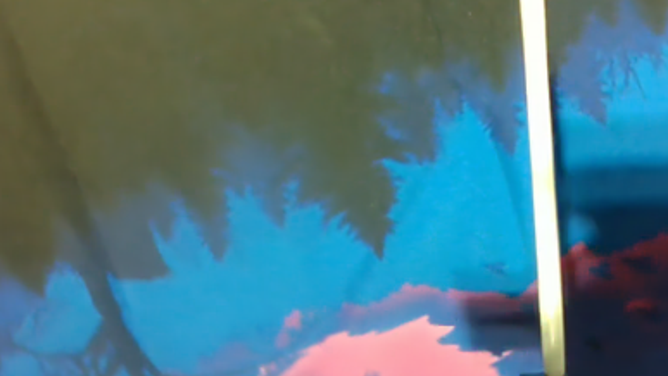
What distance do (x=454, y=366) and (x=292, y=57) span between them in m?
0.19

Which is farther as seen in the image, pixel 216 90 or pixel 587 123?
pixel 216 90

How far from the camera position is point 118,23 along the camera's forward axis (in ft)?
1.40

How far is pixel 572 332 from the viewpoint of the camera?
406 millimetres

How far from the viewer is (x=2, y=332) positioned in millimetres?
470

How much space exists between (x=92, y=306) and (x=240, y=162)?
4.75 inches

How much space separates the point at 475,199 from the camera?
404mm

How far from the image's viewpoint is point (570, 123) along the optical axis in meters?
0.39

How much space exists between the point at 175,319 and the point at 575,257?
0.22 metres

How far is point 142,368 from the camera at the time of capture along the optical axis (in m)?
0.46

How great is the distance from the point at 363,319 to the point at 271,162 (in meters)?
0.10

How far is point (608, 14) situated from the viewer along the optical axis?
378 mm

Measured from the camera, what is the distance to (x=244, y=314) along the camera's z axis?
17.33 inches

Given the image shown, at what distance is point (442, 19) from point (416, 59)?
0.02m

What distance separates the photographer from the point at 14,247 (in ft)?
1.51

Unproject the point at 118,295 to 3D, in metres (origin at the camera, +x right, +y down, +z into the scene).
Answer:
(-0.119, 0.061, 0.453)

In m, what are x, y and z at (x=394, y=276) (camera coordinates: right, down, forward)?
(0.032, 0.048, 0.420)

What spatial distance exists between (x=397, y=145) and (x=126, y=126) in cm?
14.6

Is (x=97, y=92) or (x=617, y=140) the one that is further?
(x=97, y=92)

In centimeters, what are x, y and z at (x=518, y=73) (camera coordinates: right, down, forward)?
(9.3, -5.8, 39.0)

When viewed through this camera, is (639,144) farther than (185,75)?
No
